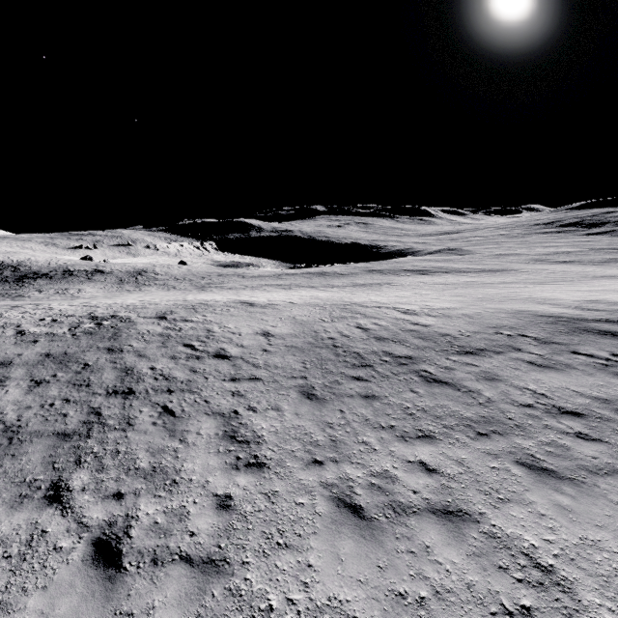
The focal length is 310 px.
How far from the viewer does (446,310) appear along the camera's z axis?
1897cm

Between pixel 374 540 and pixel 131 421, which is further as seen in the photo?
pixel 131 421

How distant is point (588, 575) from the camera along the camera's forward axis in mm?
4422

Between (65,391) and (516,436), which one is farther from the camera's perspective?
(65,391)

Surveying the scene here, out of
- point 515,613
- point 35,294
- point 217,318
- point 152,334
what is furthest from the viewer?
point 35,294

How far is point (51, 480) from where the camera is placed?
6715 mm

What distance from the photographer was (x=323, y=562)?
478cm

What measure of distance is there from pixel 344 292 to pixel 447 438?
88.1ft

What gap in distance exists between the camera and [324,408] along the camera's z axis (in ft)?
29.2

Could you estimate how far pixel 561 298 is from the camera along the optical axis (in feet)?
67.5

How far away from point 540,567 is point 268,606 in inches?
157

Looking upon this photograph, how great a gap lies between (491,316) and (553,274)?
3456 centimetres

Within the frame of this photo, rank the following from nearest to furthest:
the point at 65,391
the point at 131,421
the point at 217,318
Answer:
the point at 131,421 → the point at 65,391 → the point at 217,318

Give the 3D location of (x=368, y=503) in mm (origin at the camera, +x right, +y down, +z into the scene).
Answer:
(1112, 3643, 5785)

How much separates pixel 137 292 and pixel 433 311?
140 feet

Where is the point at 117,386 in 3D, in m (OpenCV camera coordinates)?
(-6.59, 2.67, 10.62)

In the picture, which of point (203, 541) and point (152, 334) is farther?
point (152, 334)

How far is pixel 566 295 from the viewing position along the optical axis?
2161 cm

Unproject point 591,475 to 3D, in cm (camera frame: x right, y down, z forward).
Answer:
(563, 332, 616)

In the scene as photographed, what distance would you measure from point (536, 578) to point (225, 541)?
15.5 ft

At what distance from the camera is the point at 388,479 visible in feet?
20.8

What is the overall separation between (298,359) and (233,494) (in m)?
6.43

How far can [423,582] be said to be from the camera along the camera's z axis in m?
4.43
